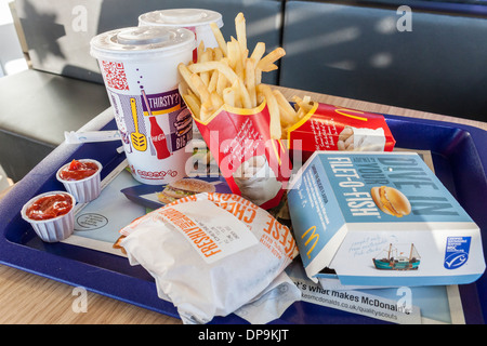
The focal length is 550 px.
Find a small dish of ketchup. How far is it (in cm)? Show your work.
Position in the image: (51, 215)
Opposite edges: (23, 207), (74, 223)
Span in the image = √((74 − 23)² + (223 − 207)²) = 53 px
Actual span ≈ 4.6 cm
Depth = focal length × actual span / span in the image = 550 × 4.6 / 53 = 47.7 cm
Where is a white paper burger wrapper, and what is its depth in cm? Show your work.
Position in the image: (215, 257)
Opposite edges: (122, 229), (298, 290)
Span in the image = √((298 − 122)² + (290 − 229)²) = 186 px
Actual span ≈ 14.0 cm
Depth = focal length × actual span / span in the image = 550 × 14.0 / 186 = 41.4 cm
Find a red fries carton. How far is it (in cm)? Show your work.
Position in the image: (248, 152)
Opposite edges: (220, 108), (279, 201)
Span in the image = √((279 − 220)² + (201 − 108)²) = 110 px
Actual span ≈ 9.6 cm
Depth = focal length × actual span / span in the image = 550 × 9.6 / 110 = 48.0 cm
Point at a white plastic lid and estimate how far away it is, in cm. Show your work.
Position in the image: (143, 41)
Opposite edges: (90, 43), (194, 38)
Span in the image = √((194 − 90)² + (43 − 38)²) = 104 px
Actual span ≈ 9.2 cm
Depth = focal length × actual span / span in the image = 550 × 9.2 / 104 = 48.7 cm
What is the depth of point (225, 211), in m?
0.442
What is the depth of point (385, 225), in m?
0.399
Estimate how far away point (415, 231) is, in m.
0.397
